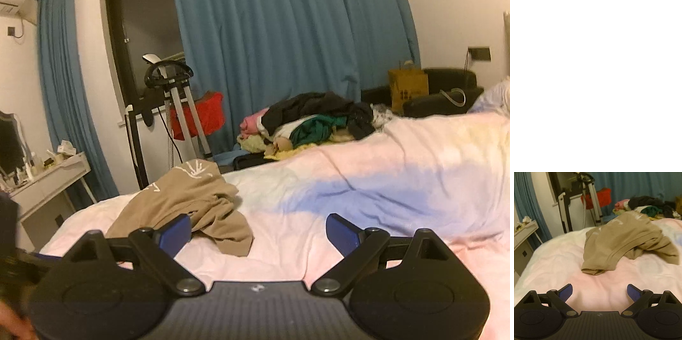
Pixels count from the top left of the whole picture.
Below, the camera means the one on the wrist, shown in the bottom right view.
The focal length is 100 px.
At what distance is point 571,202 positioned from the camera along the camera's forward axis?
4.363ft

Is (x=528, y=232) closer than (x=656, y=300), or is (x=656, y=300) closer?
(x=656, y=300)

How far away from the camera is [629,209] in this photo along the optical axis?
3.373 feet

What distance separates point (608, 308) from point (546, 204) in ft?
5.77

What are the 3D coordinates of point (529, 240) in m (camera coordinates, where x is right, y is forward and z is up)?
(-1.327, 1.484, 0.314)

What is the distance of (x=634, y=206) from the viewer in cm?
96.5

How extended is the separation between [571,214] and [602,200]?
663mm

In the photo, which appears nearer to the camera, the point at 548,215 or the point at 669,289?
the point at 669,289

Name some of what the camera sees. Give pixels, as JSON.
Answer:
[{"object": "crumpled tan garment", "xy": [625, 242]}]

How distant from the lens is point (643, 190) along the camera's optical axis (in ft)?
3.47

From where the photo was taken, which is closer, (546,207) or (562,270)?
(562,270)

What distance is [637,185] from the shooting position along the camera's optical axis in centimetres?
102.6

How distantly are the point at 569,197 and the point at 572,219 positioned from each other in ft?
1.24

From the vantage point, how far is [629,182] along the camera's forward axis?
39.82 inches

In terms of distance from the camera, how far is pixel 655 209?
2.714 ft

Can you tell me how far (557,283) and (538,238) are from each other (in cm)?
166.1

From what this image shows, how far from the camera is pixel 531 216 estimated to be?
128.0cm

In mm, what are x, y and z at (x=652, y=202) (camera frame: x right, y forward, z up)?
(621, 853, 640)
